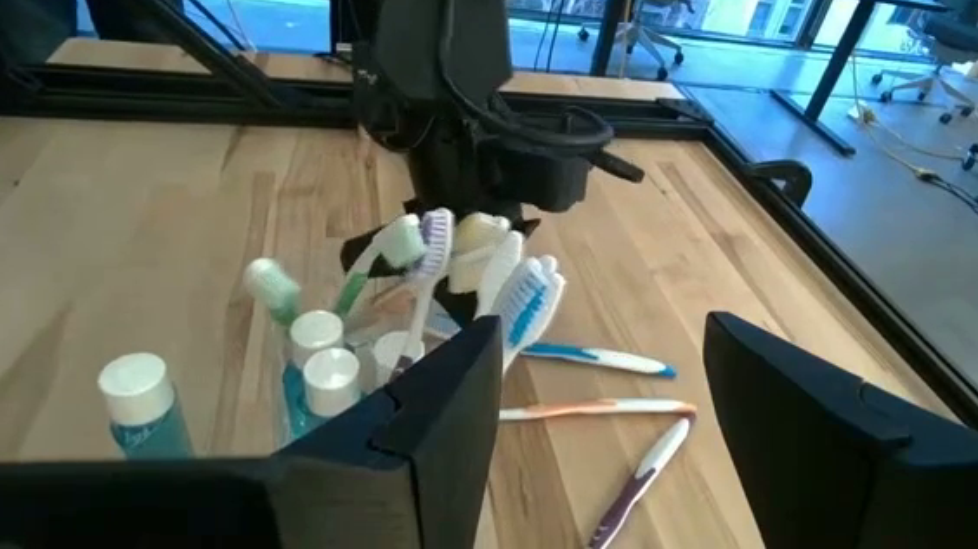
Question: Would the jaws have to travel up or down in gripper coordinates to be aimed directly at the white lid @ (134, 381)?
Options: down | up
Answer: down

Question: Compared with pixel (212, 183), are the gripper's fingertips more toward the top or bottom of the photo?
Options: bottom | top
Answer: bottom

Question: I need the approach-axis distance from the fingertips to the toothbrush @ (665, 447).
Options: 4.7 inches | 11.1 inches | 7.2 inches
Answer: 7.2 inches

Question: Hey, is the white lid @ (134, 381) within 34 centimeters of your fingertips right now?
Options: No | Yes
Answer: Yes

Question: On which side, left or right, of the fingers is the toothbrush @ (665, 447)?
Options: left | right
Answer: right

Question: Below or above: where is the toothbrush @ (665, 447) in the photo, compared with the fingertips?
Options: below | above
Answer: below

